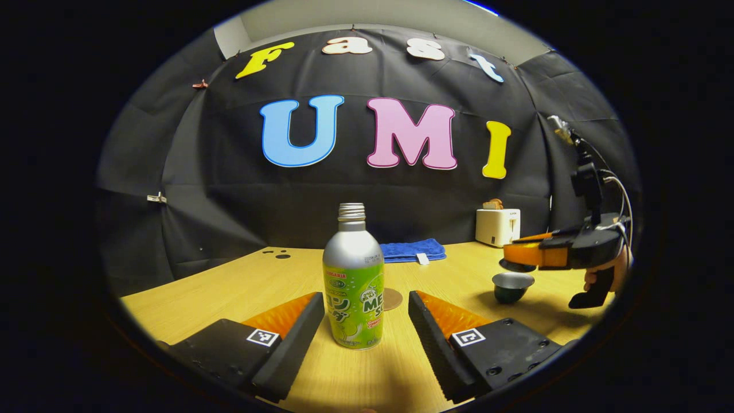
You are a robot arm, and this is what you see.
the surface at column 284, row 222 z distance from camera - 0.61 meters
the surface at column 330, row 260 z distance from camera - 0.15 meters
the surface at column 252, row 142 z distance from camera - 0.54 meters
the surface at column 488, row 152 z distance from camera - 0.64 meters
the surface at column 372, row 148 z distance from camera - 0.58 meters
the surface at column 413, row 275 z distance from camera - 0.40 meters
